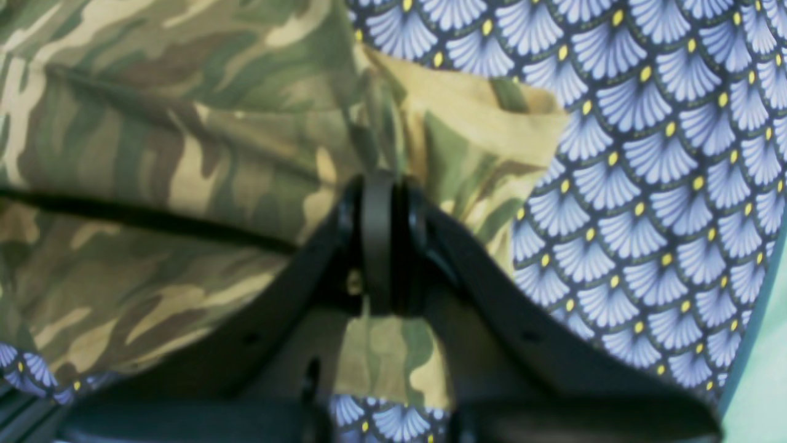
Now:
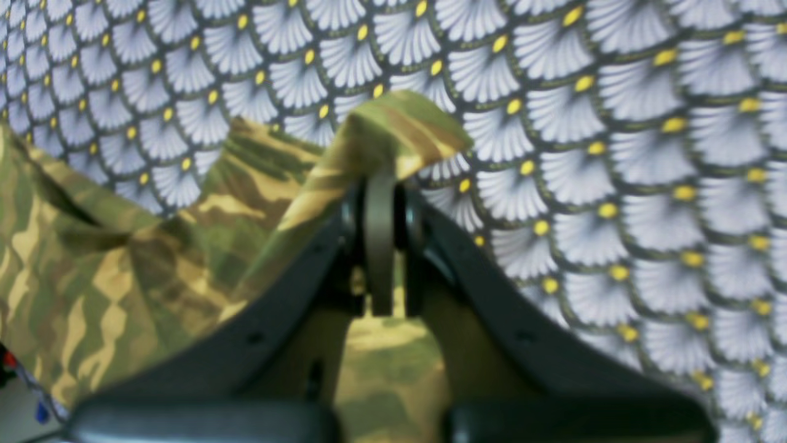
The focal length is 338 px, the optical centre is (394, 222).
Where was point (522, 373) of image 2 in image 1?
on the gripper
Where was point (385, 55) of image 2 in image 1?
out of view
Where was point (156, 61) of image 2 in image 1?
out of view
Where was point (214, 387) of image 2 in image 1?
on the gripper
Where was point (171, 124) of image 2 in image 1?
out of view
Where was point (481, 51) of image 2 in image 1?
out of view
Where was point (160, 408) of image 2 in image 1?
on the gripper
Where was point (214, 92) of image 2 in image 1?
out of view
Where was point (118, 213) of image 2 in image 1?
out of view
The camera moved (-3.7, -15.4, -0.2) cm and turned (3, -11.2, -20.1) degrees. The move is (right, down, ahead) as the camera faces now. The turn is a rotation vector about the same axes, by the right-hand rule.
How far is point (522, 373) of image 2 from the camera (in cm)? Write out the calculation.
Same point in image 1: it moves with the camera, so can't triangulate
Depth by eye ~ 5.2 cm
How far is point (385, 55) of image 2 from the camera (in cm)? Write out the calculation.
Same point in image 1: out of view, so can't triangulate
Depth by eye ~ 15.4 cm
